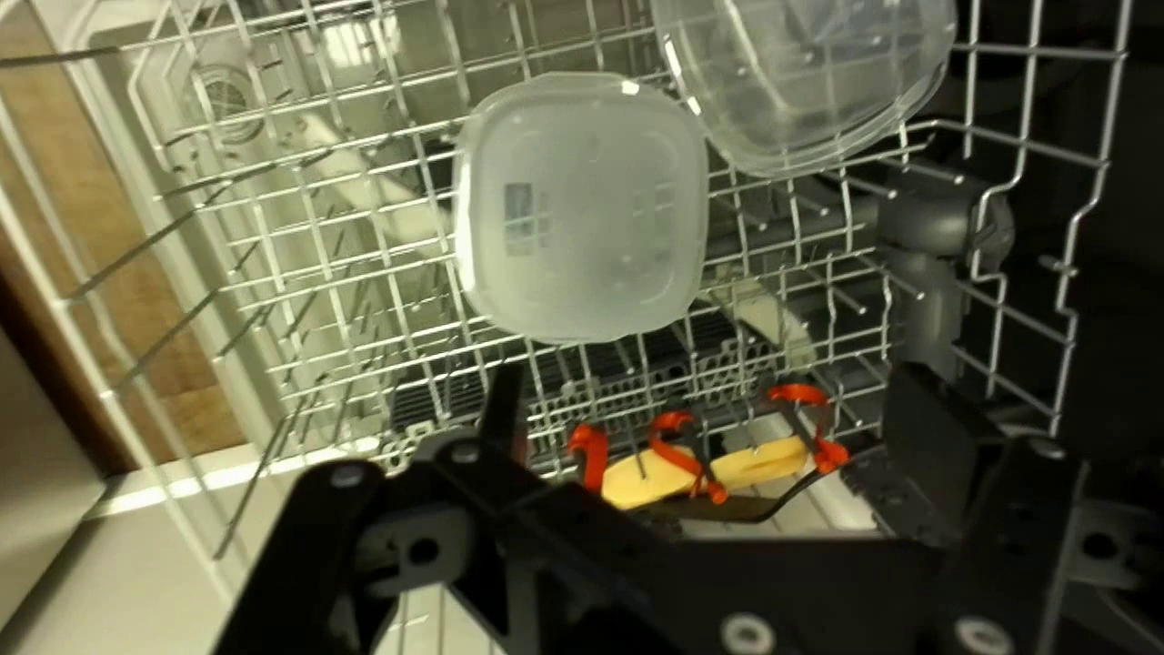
Straight-line distance, the bowl at pixel (583, 213) to the yellow stick at pixel (759, 462): 30.2 cm.
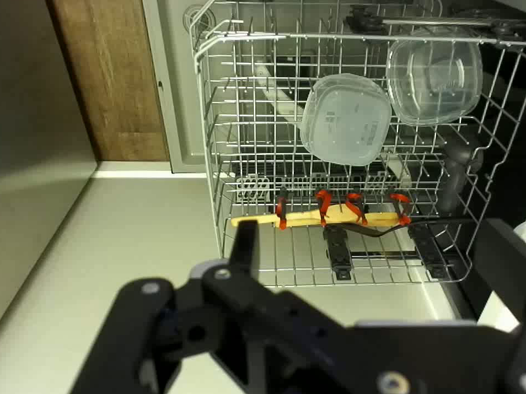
Straight-line distance, the yellow strip at pixel (339, 213) to the bowl at pixel (348, 121): 26.5 cm.
